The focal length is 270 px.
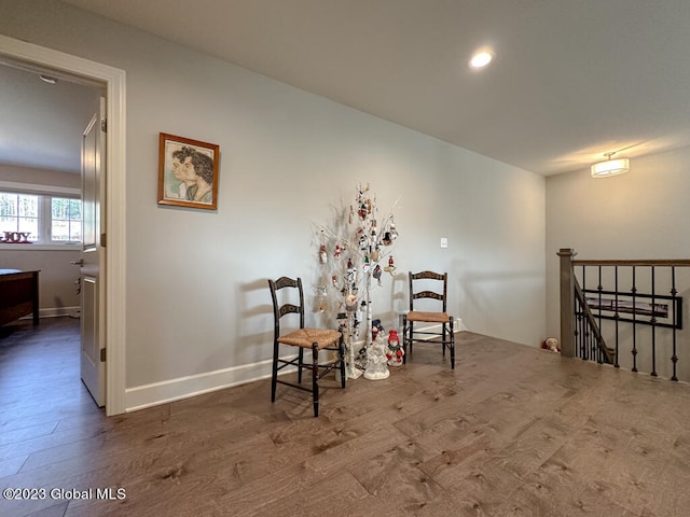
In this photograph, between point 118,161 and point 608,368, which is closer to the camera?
point 118,161

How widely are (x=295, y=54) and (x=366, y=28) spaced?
57 cm

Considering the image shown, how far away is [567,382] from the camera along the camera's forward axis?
7.39ft

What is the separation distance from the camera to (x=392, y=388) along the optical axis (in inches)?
84.7

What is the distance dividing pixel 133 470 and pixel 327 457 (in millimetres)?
912

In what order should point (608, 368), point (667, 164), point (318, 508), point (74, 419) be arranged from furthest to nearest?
point (667, 164) → point (608, 368) → point (74, 419) → point (318, 508)

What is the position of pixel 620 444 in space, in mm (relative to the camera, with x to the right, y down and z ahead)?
(1500, 1013, 1487)

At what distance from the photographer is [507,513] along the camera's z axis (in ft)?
3.53

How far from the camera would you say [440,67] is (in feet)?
7.13

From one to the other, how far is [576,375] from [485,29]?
9.30 feet

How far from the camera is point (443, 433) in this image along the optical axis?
158 cm

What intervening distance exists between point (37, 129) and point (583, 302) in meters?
6.61

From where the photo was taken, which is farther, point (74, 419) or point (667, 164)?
point (667, 164)

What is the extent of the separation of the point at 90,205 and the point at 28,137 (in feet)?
8.93

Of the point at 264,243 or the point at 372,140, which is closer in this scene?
the point at 264,243

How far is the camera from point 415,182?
11.0ft

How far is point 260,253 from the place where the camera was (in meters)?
2.31

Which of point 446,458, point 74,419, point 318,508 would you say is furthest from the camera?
point 74,419

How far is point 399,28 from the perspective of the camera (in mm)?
1805

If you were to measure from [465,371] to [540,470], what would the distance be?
3.93ft

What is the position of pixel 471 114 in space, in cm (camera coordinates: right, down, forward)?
(135, -153, 291)

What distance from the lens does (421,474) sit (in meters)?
1.27

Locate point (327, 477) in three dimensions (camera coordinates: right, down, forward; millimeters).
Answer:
(-81, 1002, 1247)
